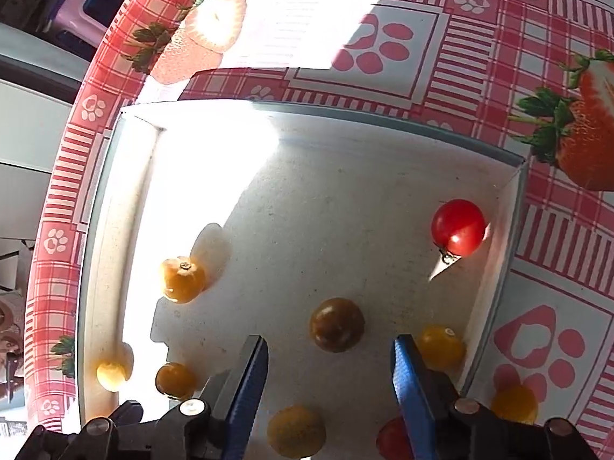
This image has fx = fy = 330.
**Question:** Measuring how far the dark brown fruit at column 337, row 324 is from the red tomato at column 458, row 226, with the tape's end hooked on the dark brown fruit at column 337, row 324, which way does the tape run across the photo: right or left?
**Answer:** right

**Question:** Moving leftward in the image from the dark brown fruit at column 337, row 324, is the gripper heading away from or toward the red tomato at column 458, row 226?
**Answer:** away from

